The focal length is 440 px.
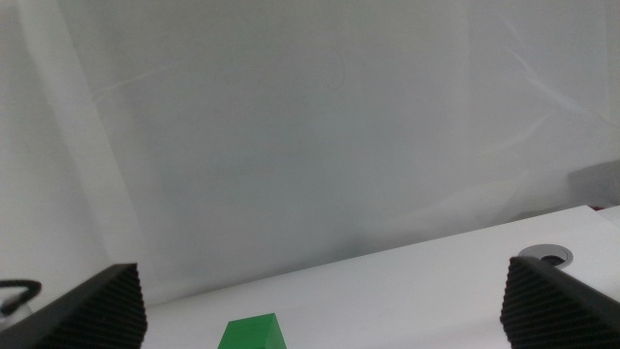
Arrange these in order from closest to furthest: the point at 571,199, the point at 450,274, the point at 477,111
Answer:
the point at 450,274
the point at 477,111
the point at 571,199

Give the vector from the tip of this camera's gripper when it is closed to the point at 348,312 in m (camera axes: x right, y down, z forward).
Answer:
(0.043, 0.119, 0.370)

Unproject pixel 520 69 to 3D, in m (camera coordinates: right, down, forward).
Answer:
(0.281, -0.139, 0.569)

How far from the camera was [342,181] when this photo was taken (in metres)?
0.597

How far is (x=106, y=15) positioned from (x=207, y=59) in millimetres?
130

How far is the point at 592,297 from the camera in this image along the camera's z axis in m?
0.092

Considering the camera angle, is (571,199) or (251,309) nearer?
(251,309)

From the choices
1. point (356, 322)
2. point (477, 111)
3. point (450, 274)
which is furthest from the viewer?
point (477, 111)

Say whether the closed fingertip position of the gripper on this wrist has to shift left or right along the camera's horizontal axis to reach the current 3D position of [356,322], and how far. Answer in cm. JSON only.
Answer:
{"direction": "right", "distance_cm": 5.0}

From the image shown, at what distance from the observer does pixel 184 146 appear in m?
0.577

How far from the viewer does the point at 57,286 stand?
62.3 centimetres

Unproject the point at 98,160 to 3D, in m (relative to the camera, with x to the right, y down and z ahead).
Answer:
(-0.270, -0.021, 0.578)

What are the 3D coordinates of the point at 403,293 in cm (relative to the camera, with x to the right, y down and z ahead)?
(11.3, 13.1, 49.5)

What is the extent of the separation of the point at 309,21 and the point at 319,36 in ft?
0.068

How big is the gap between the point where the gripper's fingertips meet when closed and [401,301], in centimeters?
39.1

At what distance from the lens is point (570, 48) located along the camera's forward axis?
567 mm

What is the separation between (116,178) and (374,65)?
0.369 m

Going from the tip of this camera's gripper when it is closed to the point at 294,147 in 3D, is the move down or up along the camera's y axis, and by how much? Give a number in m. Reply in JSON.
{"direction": "up", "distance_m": 0.071}

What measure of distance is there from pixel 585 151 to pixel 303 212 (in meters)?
0.396

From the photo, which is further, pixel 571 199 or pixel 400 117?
pixel 571 199

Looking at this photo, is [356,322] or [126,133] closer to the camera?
[356,322]

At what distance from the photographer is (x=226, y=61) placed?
1.806 feet

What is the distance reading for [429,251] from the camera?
1.860ft

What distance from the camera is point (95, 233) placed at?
604 mm

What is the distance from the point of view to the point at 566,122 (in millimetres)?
591

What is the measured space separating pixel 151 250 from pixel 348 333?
31.1 centimetres

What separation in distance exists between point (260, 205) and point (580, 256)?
0.384 m
